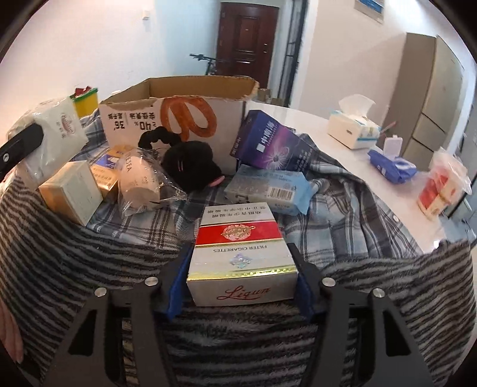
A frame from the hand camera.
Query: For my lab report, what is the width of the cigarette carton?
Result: Approx. 54 millimetres
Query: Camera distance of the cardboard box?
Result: Approx. 169 millimetres
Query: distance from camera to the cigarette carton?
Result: Approx. 101 millimetres
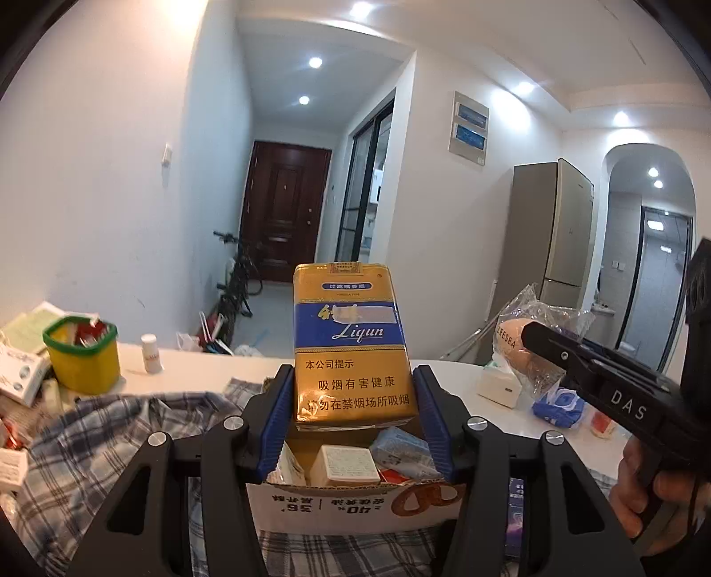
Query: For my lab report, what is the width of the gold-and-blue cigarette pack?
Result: Approx. 50 millimetres
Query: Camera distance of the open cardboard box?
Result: Approx. 166 millimetres
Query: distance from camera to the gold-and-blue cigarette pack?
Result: Approx. 122 millimetres
